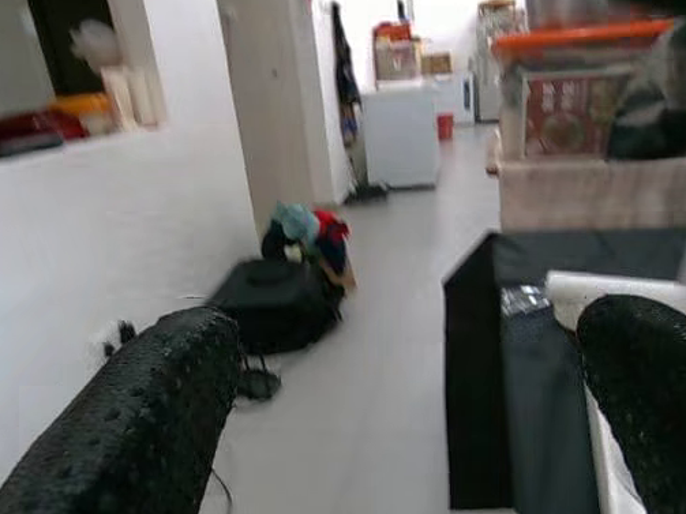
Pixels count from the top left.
Query: What's the range from the camera to point (570, 2)?
Result: 109 centimeters
Query: Report the depth value at point (87, 438).
Result: 6 centimeters
Query: Checking: how far is point (570, 2) from point (225, 323)?
Result: 122 centimeters
